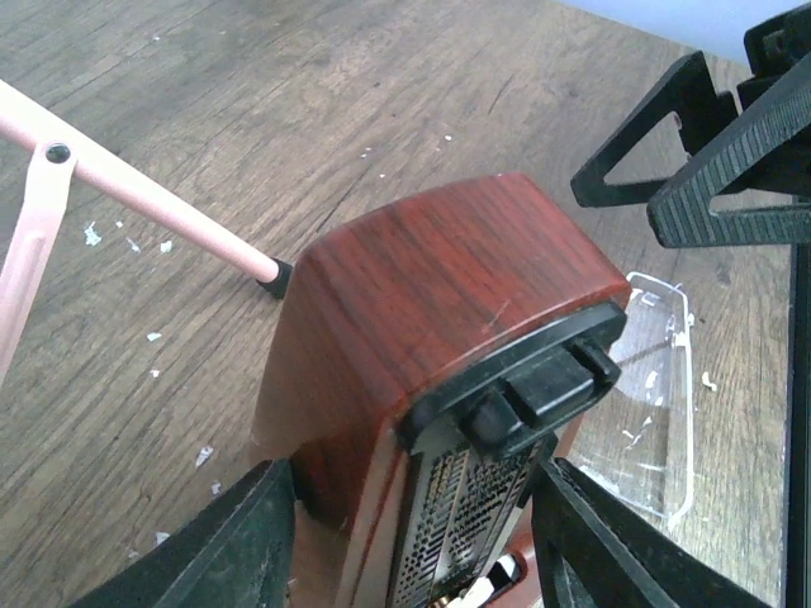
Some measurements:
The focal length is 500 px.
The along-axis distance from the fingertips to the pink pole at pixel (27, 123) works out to 7.1 centimeters.
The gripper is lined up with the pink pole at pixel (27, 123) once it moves 10.5 centimeters left and 6.1 centimeters up.
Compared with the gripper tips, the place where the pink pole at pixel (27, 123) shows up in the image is higher.
